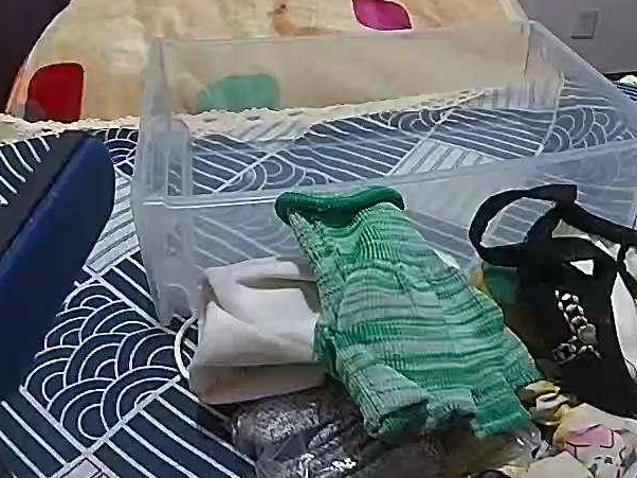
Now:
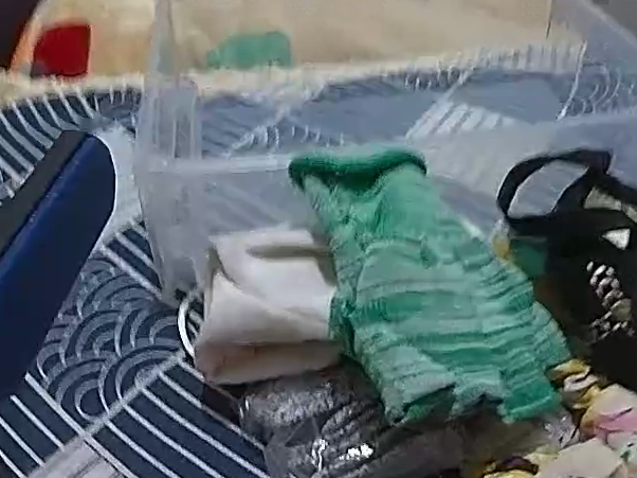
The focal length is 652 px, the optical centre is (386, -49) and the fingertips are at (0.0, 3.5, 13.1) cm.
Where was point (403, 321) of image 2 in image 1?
[380, 343]
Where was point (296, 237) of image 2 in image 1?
[283, 269]
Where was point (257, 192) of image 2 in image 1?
[246, 226]
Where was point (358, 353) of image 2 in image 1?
[339, 372]
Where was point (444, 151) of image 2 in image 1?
[425, 187]
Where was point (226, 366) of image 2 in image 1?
[219, 387]
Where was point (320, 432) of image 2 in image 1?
[306, 447]
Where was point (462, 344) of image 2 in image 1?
[436, 365]
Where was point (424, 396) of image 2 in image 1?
[399, 410]
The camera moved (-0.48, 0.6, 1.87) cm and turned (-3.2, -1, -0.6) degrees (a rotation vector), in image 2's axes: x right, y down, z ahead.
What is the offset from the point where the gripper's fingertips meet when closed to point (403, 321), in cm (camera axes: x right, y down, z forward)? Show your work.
In image 1: (380, 343)
Lens distortion: too large to triangulate
Estimated depth ≈ 16.5 cm
Right of the camera ≈ 0.5 cm
Down from the camera ≈ 10.6 cm
From the fingertips = (right, down, depth) - fingertips = (0.5, 10.6, 16.5) - (0.0, 3.5, 13.1) = (0.5, 7.1, 3.4) cm
Between the fingers? no
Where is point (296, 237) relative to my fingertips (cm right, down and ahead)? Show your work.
In image 1: (283, 269)
Lens distortion: too large to triangulate
Estimated depth ≈ 20.9 cm
Right of the camera ≈ -3.1 cm
Down from the camera ≈ 9.9 cm
From the fingertips = (right, down, depth) - fingertips = (-3.1, 9.9, 20.9) - (0.0, 3.5, 13.1) = (-3.1, 6.4, 7.8) cm
Between the fingers? no
